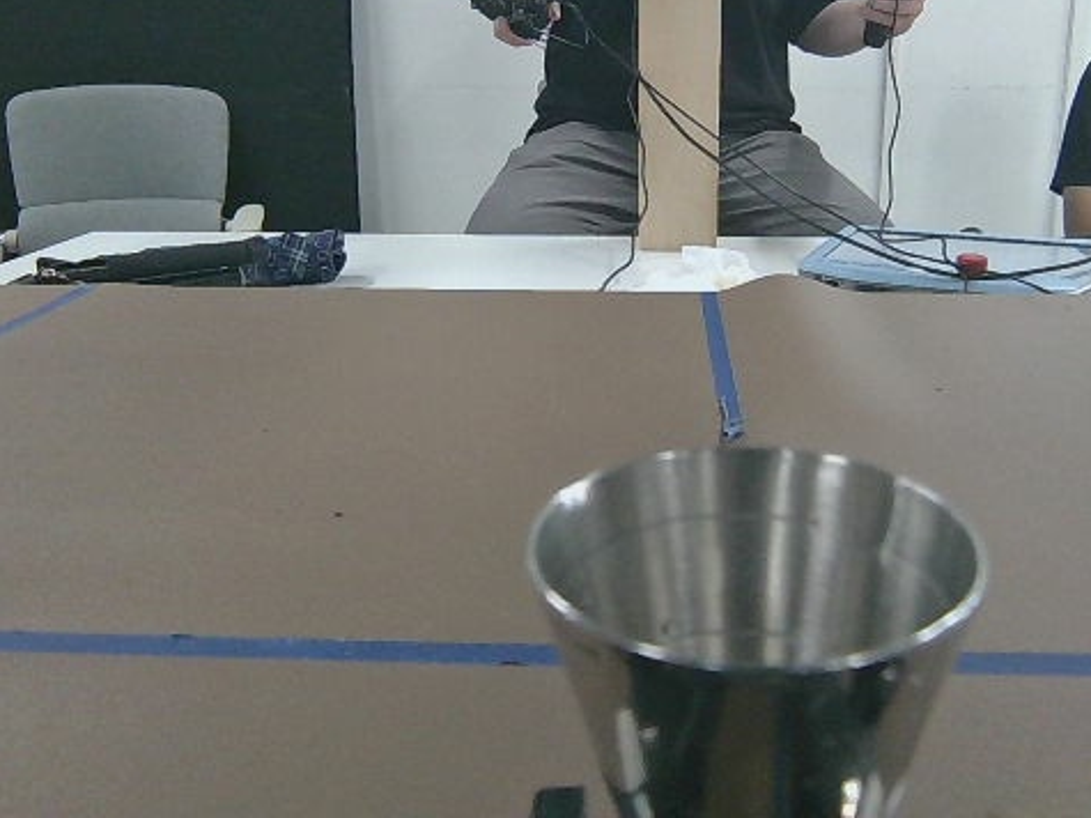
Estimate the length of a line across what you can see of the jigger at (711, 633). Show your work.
Real span ≈ 6.9 cm
Opposite edges: (554, 633), (961, 633)
Span in the image = 961 − 554 = 407 px
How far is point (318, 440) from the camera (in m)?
0.446
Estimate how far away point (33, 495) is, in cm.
39.5
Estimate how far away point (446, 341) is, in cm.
58.5
